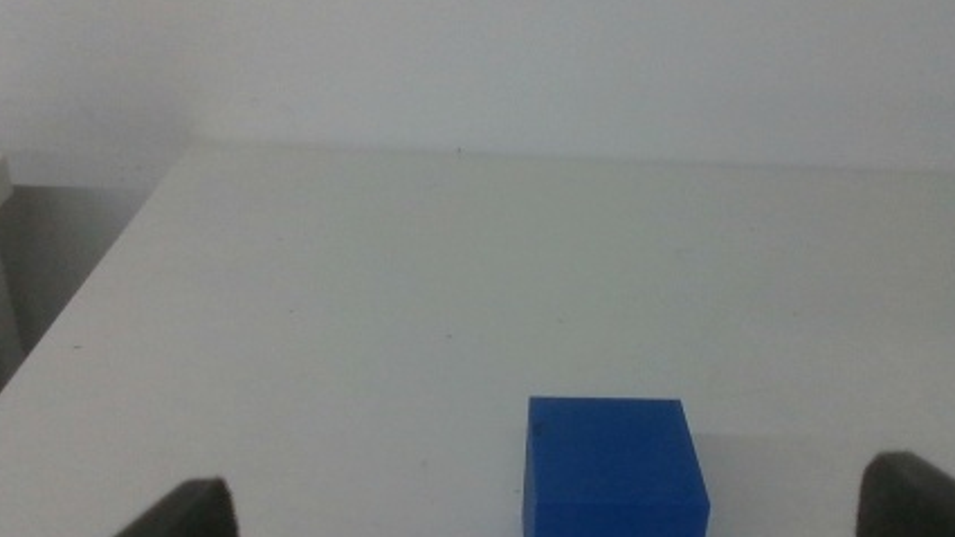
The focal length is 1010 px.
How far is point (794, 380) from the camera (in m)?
0.437
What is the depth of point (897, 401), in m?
0.425
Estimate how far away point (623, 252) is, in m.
0.536
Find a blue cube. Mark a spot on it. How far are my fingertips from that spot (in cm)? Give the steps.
Where the fingertips would meet: pixel (566, 530), depth ≈ 11.9 cm
Blue cube: pixel (616, 495), depth ≈ 28.8 cm
Forward = object depth − fingertip depth = 28.8 − 11.9 = 16.9 cm
Right of the fingertips ≈ 2.0 cm
Down from the fingertips ≈ 3.1 cm
Total distance = √(forward² + right² + down²) = √(16.9² + 2.0² + 3.1²) = 17.3 cm
